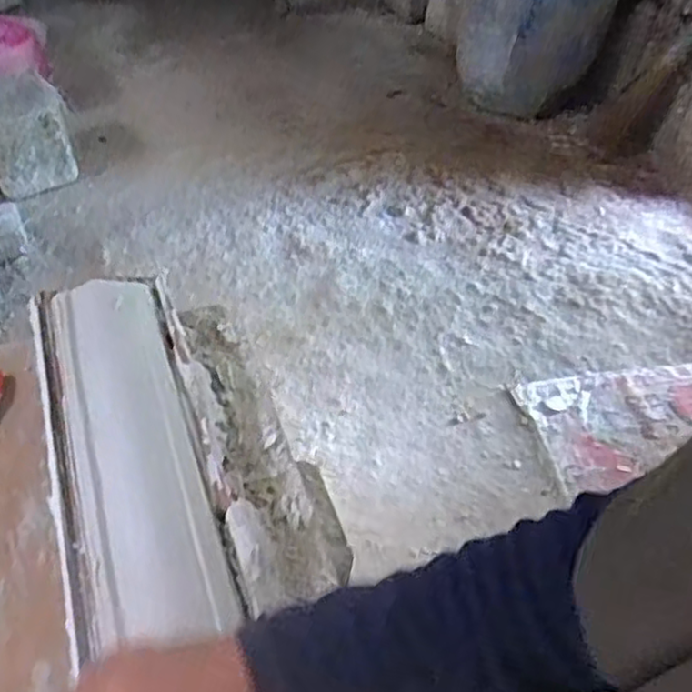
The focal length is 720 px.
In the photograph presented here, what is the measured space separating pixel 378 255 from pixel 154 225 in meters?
0.698

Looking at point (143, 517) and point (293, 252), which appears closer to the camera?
point (143, 517)

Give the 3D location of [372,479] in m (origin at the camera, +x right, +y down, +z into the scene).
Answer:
(0.053, 0.291, 1.616)

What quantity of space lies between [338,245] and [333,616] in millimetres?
1849

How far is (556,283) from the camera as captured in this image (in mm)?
2145

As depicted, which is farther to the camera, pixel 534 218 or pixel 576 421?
pixel 534 218

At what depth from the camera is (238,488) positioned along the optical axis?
597 millimetres

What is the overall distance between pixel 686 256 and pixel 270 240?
1.264 metres

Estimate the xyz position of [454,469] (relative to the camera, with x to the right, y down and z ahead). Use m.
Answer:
(0.238, 0.275, 1.674)

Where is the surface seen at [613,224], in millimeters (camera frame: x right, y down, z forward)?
(837, -390, 2366)

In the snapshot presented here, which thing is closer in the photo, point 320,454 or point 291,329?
point 320,454

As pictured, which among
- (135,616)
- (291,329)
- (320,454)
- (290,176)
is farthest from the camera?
(290,176)

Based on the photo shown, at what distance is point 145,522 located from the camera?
516 millimetres

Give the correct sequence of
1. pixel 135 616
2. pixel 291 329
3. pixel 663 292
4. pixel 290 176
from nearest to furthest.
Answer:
pixel 135 616 < pixel 291 329 < pixel 663 292 < pixel 290 176

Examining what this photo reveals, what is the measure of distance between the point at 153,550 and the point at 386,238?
1.771m

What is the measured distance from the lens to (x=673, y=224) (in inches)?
94.84

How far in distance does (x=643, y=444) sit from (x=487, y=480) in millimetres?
395

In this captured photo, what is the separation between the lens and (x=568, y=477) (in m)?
1.700

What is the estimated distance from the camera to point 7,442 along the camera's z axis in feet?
2.055

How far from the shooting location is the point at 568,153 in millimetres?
2682

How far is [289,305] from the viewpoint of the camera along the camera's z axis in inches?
78.66

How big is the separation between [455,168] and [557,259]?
0.518 metres

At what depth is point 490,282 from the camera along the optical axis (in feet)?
7.002
